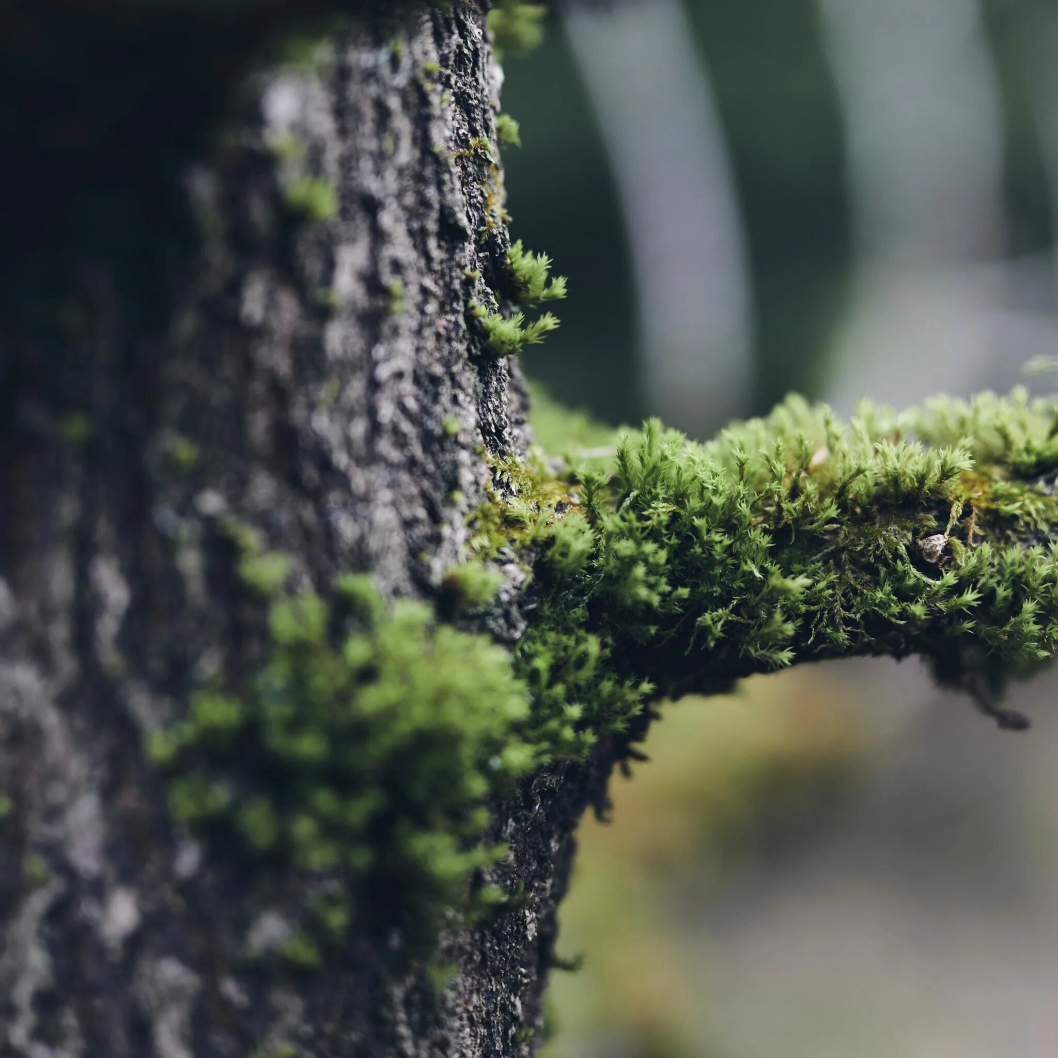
Q1. I'm wondering whether the moss clump @ 359,761 is less wide than 2.8 cm. Answer yes or no.
A1. No

